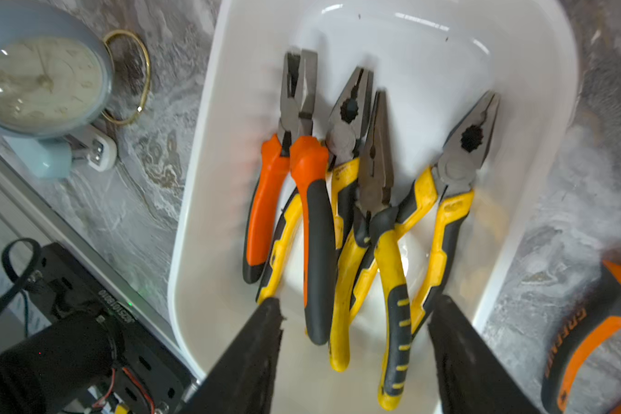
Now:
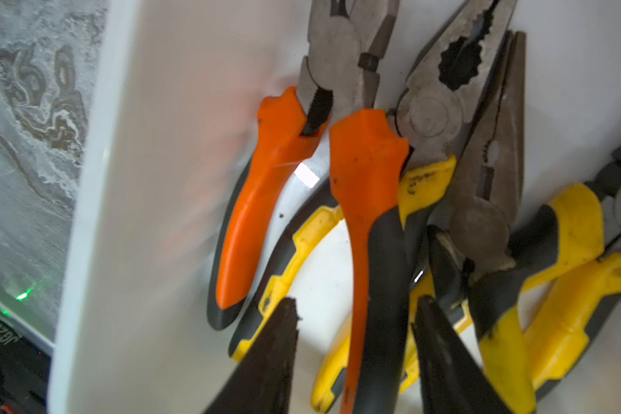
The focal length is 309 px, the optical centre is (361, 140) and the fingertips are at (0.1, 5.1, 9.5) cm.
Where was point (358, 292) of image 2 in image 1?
[305, 230]
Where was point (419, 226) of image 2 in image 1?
[346, 198]
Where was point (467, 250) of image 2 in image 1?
[367, 206]
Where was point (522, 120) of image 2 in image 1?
[386, 134]
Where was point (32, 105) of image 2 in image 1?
[154, 164]
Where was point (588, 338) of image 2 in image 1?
[446, 254]
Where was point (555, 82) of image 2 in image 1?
[408, 113]
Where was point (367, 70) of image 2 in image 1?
[304, 119]
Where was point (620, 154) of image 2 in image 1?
[444, 145]
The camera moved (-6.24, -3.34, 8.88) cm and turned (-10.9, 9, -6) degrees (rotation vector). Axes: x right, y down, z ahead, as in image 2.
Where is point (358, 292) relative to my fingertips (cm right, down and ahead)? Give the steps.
Same point in image 1: (305, 230)
Lens distortion: small
Corrected for the turn = (305, 230) rotated by (10.9, -9, 6) degrees = (250, 162)
Disparity in y = 162 − 292 = -130 px
Pixels from centre = 162 − 140 = 22 px
Depth = (focal length × move down − pixels from centre × move ahead) ÷ disparity = (309 × (-3.34) − 22 × 8.88) ÷ (-130) = (-1032.06 − 195.36) ÷ (-130) = -1227.42 ÷ (-130) = 9.4 cm
Right of the camera ≈ -0.1 cm
Down from the camera ≈ 4.3 cm
Offset = (right, down, depth) − fingertips = (-0.1, 4.3, 9.4) − (0.1, 5.1, 9.5) = (-0.2, -0.8, -0.1) cm
If I closed now, would that point be between the fingertips? yes
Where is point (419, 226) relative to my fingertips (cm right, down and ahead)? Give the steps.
Same point in image 1: (346, 198)
Lens distortion: small
Corrected for the turn = (346, 198) rotated by (10.9, -9, 6) degrees = (294, 135)
Disparity in x = 294 − 419 = -125 px
Pixels from centre = 294 − 361 = -67 px
Depth = (focal length × move right − pixels from centre × move ahead) ÷ disparity = (309 × (-6.24) − (-67) × 8.88) ÷ (-125) = (-1928.16 − (-594.96)) ÷ (-125) = -1333.2 ÷ (-125) = 10.7 cm
Right of the camera ≈ 2.0 cm
Down from the camera ≈ 2.8 cm
Offset = (right, down, depth) − fingertips = (2.0, 2.8, 10.7) − (0.1, 5.1, 9.5) = (1.9, -2.3, 1.2) cm
If I closed now, would that point be between the fingertips? no
